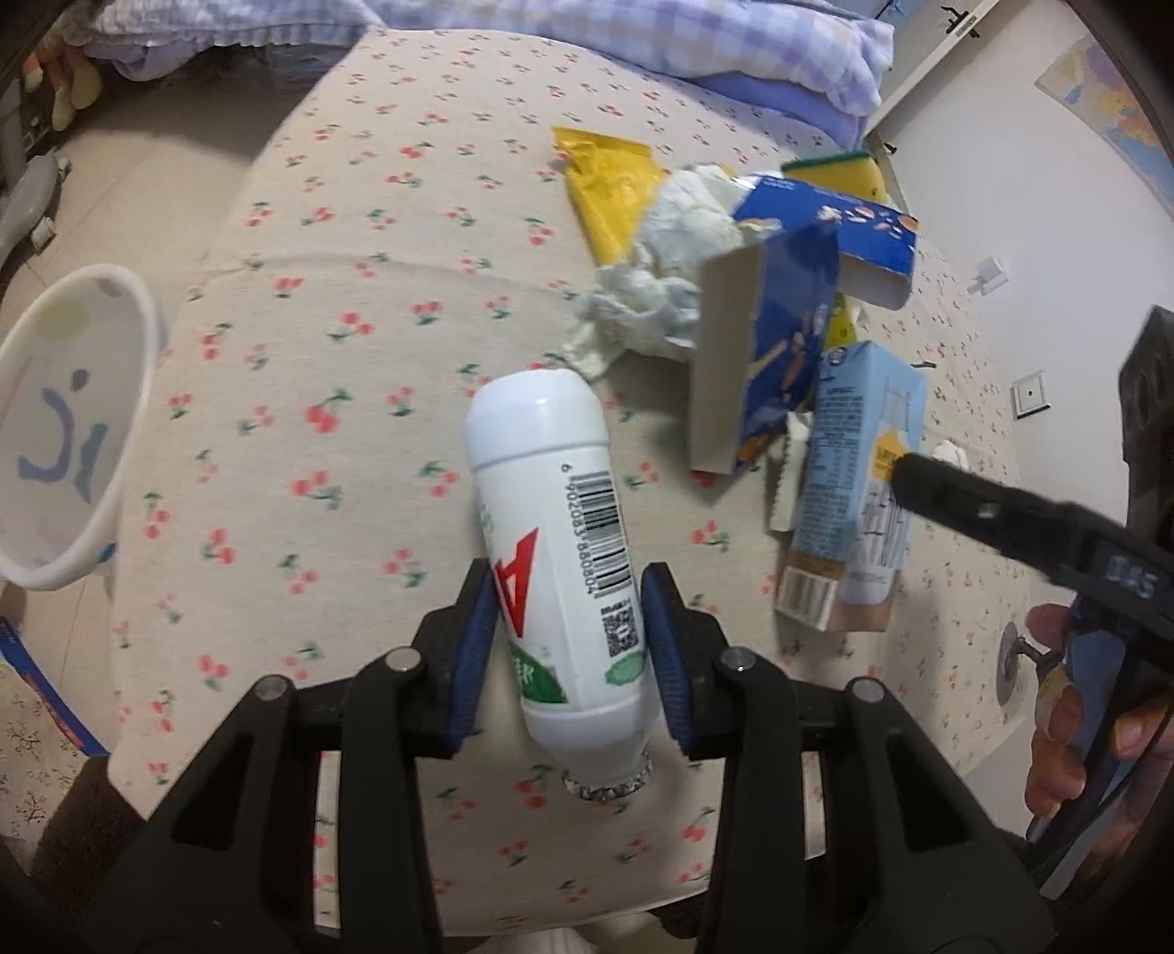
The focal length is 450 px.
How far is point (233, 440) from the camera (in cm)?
13.5
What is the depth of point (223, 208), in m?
0.17
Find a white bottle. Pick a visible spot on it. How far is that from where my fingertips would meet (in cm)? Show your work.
Where the fingertips would meet: at (568, 580), depth ≈ 13.1 cm
White bottle: at (562, 528), depth ≈ 9.7 cm
Ahead = object depth - fingertip depth = 9.7 - 13.1 = -3.4 cm
Right of the fingertips ≈ -0.1 cm
Down from the fingertips ≈ -2.1 cm
Straight-line distance = sqrt(ahead^2 + right^2 + down^2) = sqrt((-3.4)^2 + (-0.1)^2 + (-2.1)^2) = 4.0 cm
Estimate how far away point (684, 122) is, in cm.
27.0
